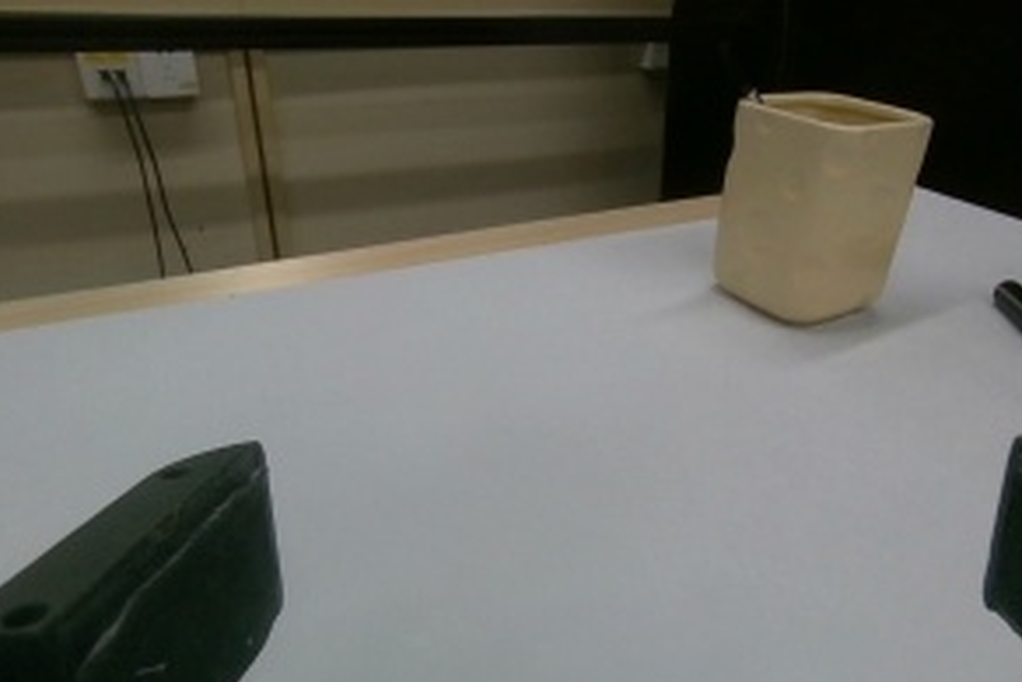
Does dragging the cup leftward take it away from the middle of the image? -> no
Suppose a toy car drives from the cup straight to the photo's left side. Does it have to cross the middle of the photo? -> yes
